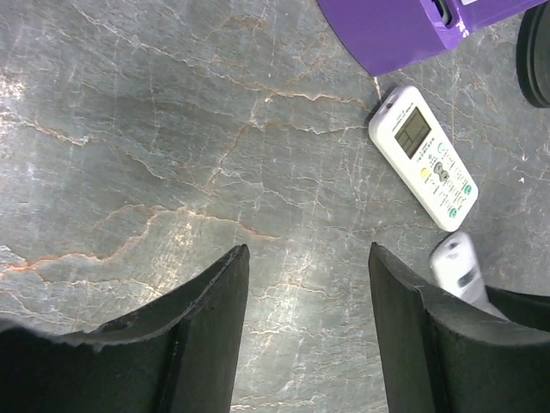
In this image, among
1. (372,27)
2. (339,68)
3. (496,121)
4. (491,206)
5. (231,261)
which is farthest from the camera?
(491,206)

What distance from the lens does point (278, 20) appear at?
0.719 feet

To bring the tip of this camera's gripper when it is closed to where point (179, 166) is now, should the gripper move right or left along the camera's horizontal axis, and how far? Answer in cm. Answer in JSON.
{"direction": "left", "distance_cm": 6.6}

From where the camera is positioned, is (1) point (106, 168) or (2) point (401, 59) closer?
(1) point (106, 168)

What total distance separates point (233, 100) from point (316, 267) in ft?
0.427

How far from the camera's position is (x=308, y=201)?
25.5 centimetres

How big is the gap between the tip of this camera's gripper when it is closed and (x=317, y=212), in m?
0.114

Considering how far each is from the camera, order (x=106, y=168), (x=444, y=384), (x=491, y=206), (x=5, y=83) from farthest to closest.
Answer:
(x=491, y=206) → (x=106, y=168) → (x=5, y=83) → (x=444, y=384)

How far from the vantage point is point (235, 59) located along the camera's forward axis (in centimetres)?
21.3

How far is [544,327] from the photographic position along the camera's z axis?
298 millimetres

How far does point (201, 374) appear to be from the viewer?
8.4 centimetres

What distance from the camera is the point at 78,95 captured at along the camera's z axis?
0.185m

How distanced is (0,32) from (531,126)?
17.05 inches

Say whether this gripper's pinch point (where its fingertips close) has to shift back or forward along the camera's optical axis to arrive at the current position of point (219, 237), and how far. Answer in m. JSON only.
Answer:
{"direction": "forward", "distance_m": 0.083}

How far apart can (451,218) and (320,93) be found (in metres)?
0.157

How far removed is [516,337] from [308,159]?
199 millimetres

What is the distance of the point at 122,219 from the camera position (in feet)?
0.672

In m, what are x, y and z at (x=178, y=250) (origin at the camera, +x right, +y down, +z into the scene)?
(-0.055, 0.026, 0.222)

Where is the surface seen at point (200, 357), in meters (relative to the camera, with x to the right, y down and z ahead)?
(-0.016, 0.034, 0.084)

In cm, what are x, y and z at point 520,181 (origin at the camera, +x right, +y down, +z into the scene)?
(26.6, -2.8, 37.3)

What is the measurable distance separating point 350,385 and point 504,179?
25.5cm

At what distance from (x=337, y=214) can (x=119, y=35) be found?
0.171m

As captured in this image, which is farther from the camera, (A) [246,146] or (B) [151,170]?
(A) [246,146]

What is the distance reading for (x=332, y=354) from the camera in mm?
296

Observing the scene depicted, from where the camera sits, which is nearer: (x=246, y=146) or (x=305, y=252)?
(x=246, y=146)

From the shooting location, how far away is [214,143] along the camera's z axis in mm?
218

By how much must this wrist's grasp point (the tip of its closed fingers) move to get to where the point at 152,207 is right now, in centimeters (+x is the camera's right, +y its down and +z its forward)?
(-8.0, -1.9, 6.2)
